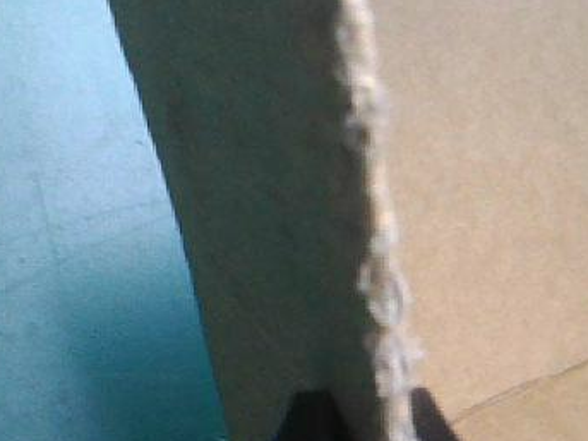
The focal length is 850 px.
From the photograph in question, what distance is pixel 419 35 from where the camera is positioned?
186mm

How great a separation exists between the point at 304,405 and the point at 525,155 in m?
0.12

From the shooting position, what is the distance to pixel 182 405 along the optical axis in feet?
1.08

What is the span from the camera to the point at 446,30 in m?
0.19

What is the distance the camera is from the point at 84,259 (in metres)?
0.34

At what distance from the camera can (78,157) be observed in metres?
0.35

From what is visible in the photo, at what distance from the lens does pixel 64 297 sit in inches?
13.04

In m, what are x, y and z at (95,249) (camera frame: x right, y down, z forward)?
(-0.078, 0.012, 0.340)

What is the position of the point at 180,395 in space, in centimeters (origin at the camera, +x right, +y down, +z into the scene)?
(-4.3, 6.8, 33.1)

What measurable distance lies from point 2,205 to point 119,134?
0.05m

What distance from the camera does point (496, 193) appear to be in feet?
0.67

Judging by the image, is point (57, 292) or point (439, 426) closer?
point (439, 426)

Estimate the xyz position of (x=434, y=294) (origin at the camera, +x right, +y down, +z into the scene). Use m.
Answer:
(0.035, 0.018, 0.207)

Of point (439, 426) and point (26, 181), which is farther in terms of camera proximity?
point (26, 181)

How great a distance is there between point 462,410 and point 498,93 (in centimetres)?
8.5

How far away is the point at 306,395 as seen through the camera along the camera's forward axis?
0.369 ft

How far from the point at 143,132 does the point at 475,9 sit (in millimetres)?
200

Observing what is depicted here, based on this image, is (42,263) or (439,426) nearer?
(439,426)

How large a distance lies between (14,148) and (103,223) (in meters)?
0.04

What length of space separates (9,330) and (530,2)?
0.736 feet

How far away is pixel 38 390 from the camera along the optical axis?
319mm
